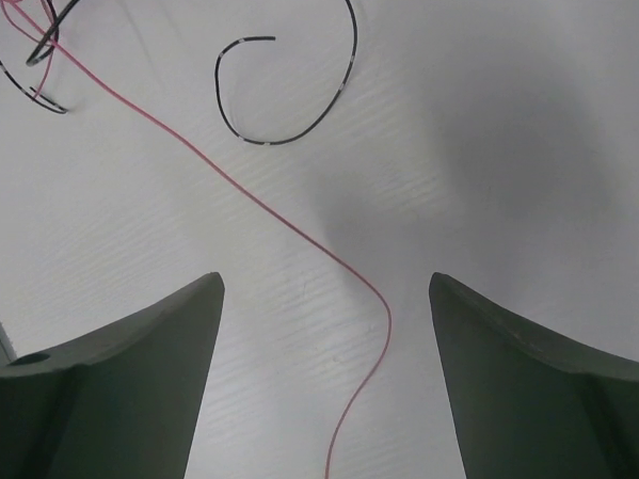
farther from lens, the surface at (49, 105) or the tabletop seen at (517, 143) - The surface at (49, 105).
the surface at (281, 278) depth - 213 millimeters.
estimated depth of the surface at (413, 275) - 193 millimeters.
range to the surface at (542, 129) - 172 millimeters.
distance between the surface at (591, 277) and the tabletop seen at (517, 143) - 65 millimeters.
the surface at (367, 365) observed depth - 204 millimeters.
